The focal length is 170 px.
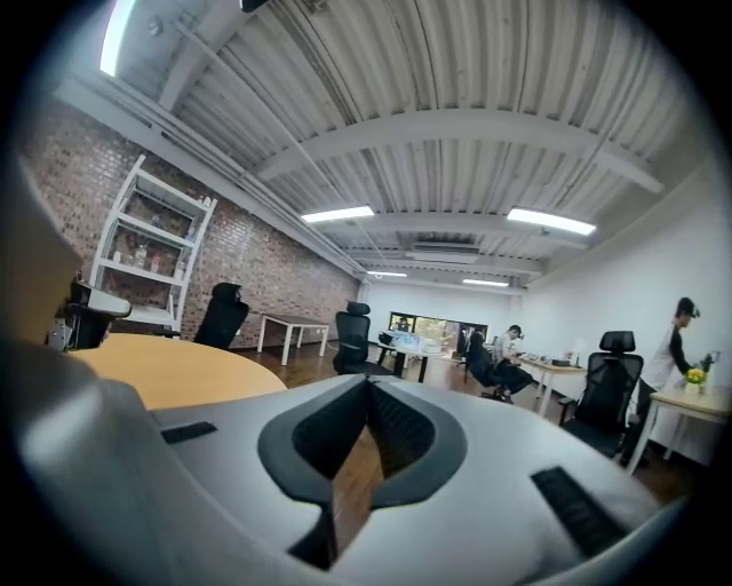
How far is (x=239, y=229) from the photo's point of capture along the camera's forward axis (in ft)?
7.459

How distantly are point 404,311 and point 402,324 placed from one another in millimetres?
568

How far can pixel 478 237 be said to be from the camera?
120.90 inches

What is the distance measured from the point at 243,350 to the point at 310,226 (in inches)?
102.15

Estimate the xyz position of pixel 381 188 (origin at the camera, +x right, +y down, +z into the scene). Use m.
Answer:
(0.196, -1.551, 2.387)

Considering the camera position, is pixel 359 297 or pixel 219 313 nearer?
pixel 219 313

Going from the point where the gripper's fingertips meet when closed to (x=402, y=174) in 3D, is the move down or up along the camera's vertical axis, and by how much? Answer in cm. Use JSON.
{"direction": "up", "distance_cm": 159.8}

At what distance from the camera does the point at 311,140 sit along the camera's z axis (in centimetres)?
157.8

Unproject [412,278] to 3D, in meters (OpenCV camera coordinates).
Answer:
(1.331, -0.356, 5.130)

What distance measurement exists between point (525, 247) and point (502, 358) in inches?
100.20

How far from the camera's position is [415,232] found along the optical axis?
3.483m

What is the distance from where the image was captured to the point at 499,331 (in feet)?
14.033

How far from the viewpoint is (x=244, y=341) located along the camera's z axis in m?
2.543

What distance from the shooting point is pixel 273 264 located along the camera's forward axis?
3011 mm

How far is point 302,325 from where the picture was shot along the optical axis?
2.831 meters

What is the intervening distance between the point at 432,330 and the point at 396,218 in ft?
12.039

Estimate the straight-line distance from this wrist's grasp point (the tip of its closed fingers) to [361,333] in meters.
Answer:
1.985

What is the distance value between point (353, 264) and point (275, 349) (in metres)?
3.101

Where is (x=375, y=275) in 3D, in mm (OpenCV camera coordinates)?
(227, -477, 5395)

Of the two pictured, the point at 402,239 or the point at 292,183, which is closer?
the point at 292,183

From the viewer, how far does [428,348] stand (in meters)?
2.077

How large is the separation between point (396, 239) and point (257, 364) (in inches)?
148.62

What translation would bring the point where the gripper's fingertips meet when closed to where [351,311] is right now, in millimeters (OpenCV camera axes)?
(-190, 199, 1890)

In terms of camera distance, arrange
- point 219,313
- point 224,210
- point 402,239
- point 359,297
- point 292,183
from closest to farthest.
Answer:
point 219,313, point 224,210, point 292,183, point 402,239, point 359,297

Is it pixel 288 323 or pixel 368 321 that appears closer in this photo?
pixel 368 321

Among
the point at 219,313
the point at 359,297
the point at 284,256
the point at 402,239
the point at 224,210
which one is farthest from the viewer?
the point at 359,297

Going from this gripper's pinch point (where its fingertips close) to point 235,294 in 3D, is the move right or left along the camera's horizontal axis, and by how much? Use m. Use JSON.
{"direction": "left", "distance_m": 1.017}
